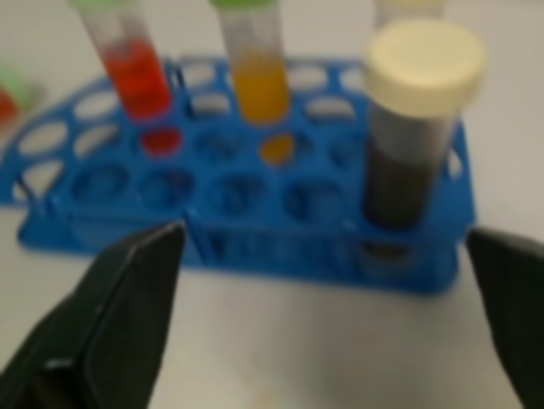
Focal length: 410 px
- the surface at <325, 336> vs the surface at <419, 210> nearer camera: the surface at <419, 210>
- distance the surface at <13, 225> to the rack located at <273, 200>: 176 mm
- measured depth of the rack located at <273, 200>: 193 mm
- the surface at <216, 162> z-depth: 220 mm
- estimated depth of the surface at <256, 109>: 217 mm
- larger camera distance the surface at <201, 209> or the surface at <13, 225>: the surface at <13, 225>
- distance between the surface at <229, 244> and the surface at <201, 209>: 23 mm
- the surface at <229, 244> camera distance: 204 mm
